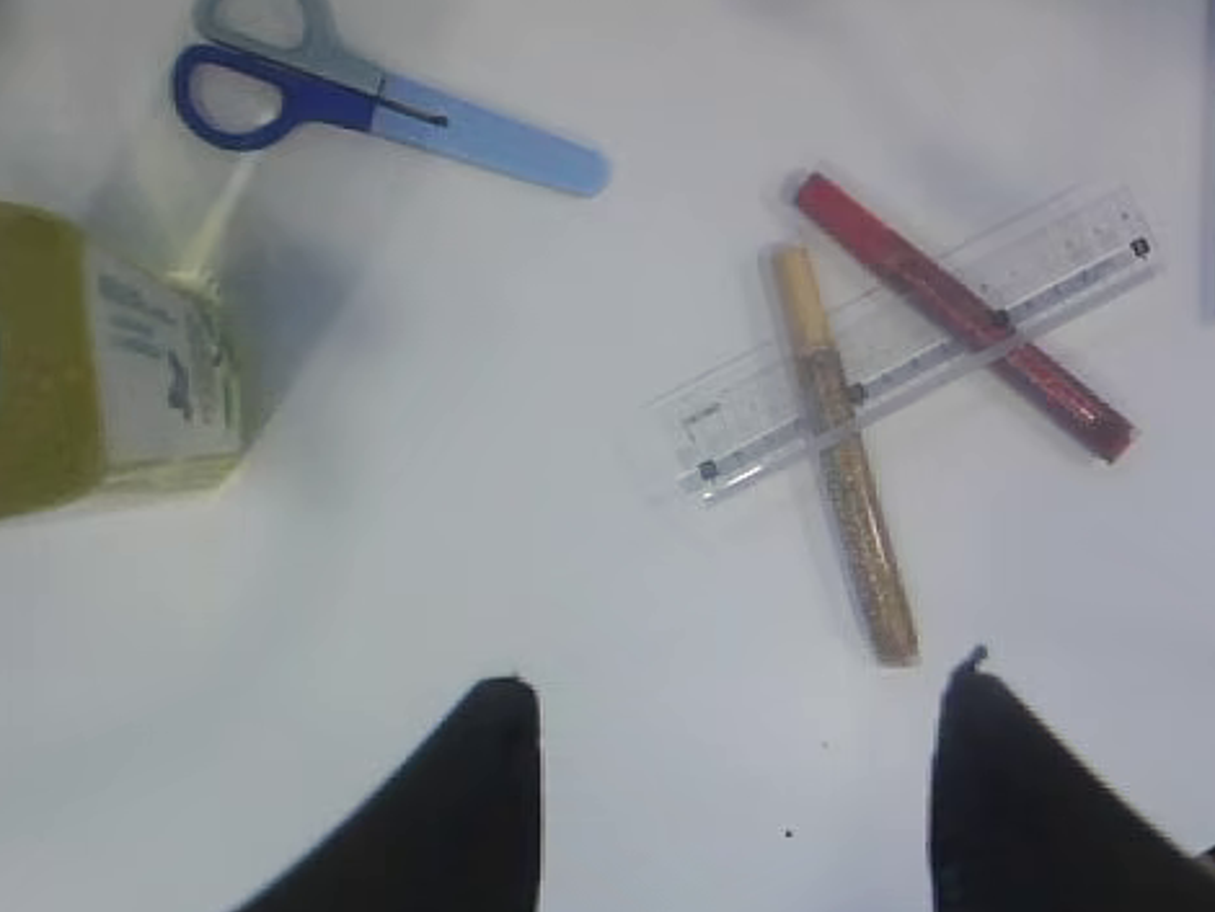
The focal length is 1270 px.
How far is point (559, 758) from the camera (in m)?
0.377
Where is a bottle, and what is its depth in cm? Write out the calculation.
Location: (58, 378)
Edges: (65, 220), (65, 505)
Size in pixels = 505 − 220 = 285 px
Actual size ≈ 5.5 cm
Depth = focal length × actual size ÷ size in pixels = 1270 × 5.5 ÷ 285 = 24.5 cm
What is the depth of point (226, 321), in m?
0.367
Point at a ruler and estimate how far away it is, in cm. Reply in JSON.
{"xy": [1074, 251], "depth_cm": 40.3}
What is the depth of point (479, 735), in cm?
10.4
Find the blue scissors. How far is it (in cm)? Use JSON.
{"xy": [329, 83], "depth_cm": 36.7}
